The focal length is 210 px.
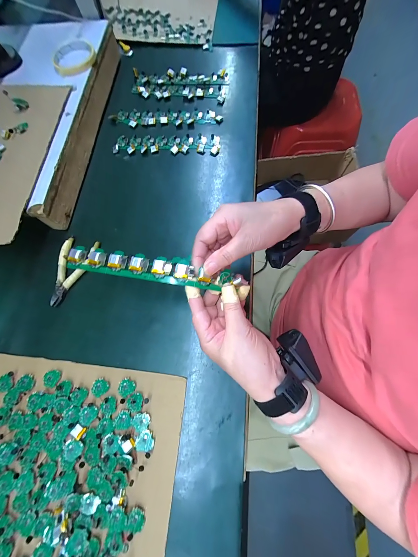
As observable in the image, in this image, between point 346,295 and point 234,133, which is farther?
point 234,133

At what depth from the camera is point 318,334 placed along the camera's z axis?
0.32 metres

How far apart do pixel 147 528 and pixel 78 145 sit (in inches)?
24.54

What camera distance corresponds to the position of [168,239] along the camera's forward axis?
0.39 meters

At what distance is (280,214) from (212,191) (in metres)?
0.22

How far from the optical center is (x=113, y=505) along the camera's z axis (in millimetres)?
273

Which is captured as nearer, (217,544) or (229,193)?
(217,544)

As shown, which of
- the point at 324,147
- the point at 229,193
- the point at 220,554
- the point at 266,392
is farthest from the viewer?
the point at 324,147

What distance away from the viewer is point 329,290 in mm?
319

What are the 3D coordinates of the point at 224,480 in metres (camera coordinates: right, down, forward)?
(0.021, 0.271, 0.287)

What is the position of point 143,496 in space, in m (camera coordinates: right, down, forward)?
(-0.086, 0.286, 0.280)

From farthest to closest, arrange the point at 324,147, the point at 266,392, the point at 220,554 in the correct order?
the point at 324,147 > the point at 220,554 > the point at 266,392

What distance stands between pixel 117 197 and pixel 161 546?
0.54 m

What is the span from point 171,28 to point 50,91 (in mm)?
392

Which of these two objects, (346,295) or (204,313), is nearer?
(204,313)

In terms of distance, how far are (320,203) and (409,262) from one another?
0.11 metres

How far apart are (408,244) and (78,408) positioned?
467mm

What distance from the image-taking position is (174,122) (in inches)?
18.80

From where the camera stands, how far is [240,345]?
0.23 metres

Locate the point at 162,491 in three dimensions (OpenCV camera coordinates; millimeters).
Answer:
(-62, 283, 284)

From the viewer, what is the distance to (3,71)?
45.2 centimetres

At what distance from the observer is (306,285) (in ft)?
1.25

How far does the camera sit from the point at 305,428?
230 mm
